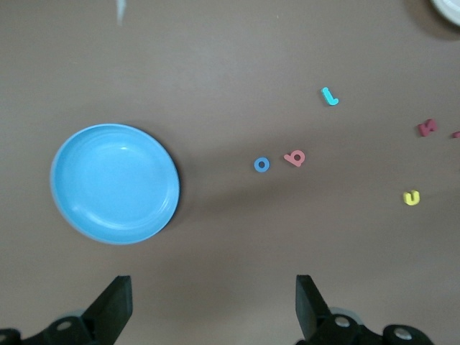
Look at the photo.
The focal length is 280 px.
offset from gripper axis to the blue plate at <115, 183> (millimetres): left: 182, then up: 23
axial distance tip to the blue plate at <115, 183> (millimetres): 293
